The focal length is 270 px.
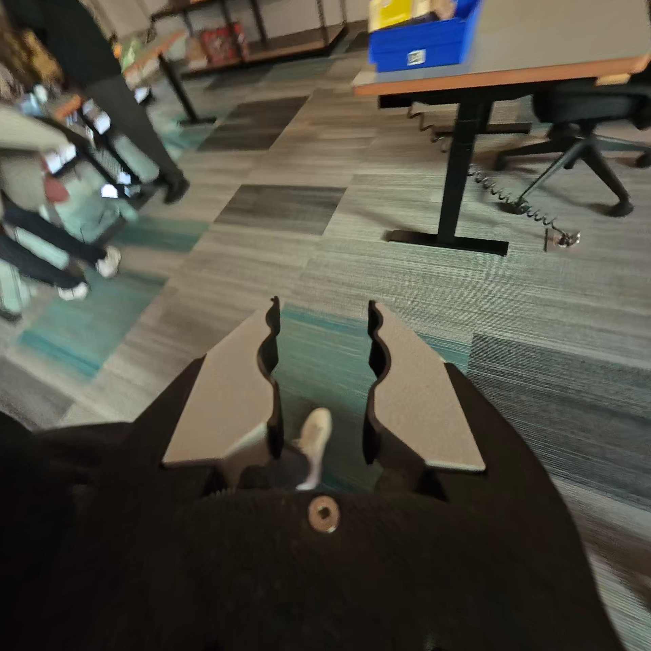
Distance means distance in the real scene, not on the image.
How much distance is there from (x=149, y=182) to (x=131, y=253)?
1014 millimetres

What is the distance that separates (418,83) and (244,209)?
1.52 metres

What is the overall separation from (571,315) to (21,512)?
1520 millimetres

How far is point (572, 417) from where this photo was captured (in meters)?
0.94

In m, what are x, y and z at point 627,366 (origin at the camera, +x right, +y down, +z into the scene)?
(1.079, 0.145, 0.975)

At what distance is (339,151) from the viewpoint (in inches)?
84.56

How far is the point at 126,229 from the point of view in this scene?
232.5cm

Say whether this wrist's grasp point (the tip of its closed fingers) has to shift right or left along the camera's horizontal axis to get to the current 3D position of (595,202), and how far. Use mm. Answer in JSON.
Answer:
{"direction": "right", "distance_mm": 1334}

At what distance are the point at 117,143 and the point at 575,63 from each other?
453.1cm

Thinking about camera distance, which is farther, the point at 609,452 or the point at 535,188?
the point at 535,188

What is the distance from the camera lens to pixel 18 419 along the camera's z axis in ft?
5.09

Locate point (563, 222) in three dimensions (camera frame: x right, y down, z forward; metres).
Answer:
(1.164, -0.505, 1.337)

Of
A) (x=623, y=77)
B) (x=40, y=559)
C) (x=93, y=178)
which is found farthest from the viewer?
(x=93, y=178)

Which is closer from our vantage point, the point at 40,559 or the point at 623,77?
the point at 40,559

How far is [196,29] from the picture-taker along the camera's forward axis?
13.204 feet

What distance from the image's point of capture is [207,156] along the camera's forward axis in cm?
265.6

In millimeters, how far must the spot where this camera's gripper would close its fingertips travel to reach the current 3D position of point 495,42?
1220

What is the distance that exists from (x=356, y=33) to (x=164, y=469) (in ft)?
16.00

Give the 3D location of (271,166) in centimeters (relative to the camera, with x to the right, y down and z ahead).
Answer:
(-45.1, -132.1, 227.6)

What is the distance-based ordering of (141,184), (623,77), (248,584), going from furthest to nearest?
(141,184), (623,77), (248,584)

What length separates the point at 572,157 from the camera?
52.48 inches

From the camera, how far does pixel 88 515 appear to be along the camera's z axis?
5.4 cm

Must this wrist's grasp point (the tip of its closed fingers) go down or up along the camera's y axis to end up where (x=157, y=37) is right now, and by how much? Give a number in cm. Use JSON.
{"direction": "up", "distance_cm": 262.2}

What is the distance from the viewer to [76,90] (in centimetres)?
207.9

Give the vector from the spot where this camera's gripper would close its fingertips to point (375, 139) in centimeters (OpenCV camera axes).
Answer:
(38.3, -141.8, 195.6)

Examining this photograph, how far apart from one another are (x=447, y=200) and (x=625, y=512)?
121.8cm

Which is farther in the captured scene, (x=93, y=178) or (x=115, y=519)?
(x=93, y=178)
